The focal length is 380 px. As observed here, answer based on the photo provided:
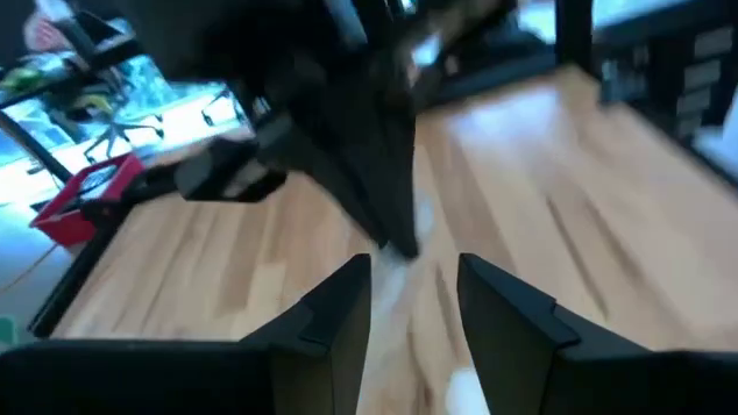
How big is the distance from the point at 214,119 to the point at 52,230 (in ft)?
4.041

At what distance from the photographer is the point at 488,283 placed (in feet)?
0.274

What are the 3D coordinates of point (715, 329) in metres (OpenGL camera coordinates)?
(0.226, -0.080, -0.241)

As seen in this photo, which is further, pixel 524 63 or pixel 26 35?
pixel 26 35

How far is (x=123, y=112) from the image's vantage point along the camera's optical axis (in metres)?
2.912

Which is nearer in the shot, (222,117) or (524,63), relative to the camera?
(524,63)

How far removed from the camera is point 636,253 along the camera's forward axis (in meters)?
0.295

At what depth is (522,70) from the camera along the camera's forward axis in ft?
1.733

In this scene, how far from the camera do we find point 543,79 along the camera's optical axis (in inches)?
20.45

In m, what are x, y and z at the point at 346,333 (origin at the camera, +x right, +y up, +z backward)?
(-0.004, -0.023, -0.069)

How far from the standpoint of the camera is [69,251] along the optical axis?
2.089m

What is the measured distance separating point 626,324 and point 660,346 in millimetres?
22

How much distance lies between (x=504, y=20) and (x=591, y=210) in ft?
0.754

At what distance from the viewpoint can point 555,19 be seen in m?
0.485

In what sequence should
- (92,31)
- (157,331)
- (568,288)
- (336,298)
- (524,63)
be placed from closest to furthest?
(336,298)
(568,288)
(157,331)
(524,63)
(92,31)

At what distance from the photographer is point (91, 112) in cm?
273.9

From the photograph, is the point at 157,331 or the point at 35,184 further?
the point at 35,184

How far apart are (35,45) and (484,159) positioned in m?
3.343

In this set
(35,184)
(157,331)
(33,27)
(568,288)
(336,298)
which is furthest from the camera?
(35,184)

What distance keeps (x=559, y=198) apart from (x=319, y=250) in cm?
25.1

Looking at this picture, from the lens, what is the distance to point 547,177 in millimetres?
385

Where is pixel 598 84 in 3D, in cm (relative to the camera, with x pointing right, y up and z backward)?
(29.2, 15.7, -47.2)

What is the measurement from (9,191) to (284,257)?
375.1 centimetres
